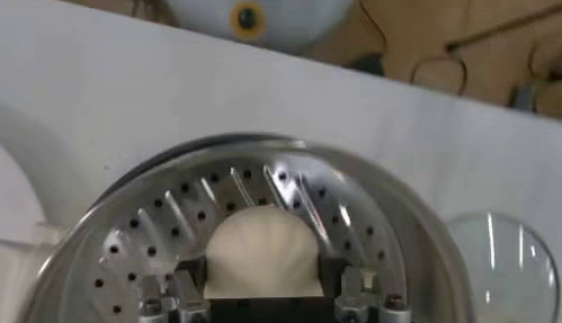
Taking depth into account, the tray near (133, 253) and the surface at (1, 138) are 0.241 m apart.
The surface at (419, 73) sits 1.256 m from the camera.
Out of the surface at (536, 283) and the surface at (202, 204), the one further from the camera is the surface at (536, 283).
In the comparison between the surface at (128, 27) and the tray near (133, 253), the closer to the camera is the tray near (133, 253).
